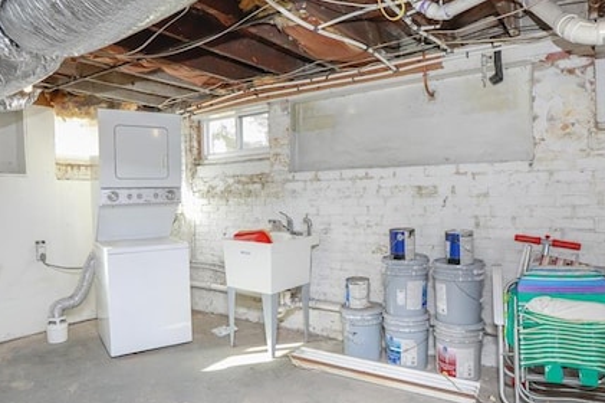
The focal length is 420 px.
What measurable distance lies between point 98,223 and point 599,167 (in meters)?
3.64

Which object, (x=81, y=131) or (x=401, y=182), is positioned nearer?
(x=401, y=182)

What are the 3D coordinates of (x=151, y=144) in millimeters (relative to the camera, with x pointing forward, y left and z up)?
(3652, 1304, 488)

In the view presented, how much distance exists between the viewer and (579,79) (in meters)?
2.58

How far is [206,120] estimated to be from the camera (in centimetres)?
463

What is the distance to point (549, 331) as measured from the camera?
2.18 m

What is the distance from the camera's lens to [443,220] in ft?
10.1

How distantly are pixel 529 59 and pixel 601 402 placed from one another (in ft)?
6.85

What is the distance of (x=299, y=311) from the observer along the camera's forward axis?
379cm

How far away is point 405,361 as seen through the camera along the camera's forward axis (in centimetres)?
279

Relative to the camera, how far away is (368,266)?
3.41 metres

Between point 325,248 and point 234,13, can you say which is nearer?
point 234,13

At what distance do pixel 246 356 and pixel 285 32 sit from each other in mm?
2337

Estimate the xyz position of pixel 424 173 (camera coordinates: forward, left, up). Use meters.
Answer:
(3.16, -0.93, 0.21)

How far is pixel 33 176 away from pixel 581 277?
4334 millimetres

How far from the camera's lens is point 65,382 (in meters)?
2.81

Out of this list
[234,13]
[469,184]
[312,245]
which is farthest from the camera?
[312,245]

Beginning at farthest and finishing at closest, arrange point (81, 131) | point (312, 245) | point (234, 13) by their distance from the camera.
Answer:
point (81, 131), point (312, 245), point (234, 13)

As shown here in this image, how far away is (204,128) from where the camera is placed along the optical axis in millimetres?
4668

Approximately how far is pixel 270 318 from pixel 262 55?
6.53 feet

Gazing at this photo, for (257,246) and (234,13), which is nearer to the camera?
(234,13)

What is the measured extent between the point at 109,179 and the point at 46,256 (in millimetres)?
1188

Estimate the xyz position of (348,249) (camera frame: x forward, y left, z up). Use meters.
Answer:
(3.51, -0.39, -0.41)
